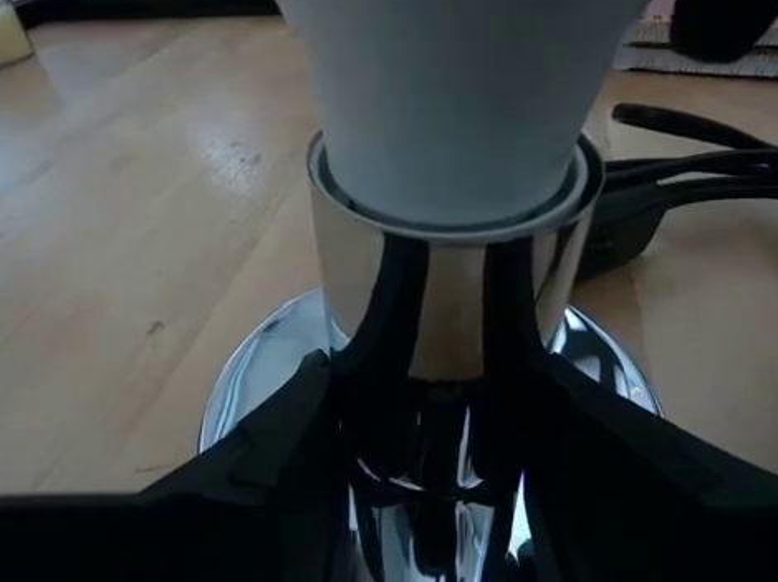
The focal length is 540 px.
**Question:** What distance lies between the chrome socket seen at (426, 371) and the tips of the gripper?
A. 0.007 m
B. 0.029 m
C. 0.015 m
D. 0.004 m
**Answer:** B. 0.029 m

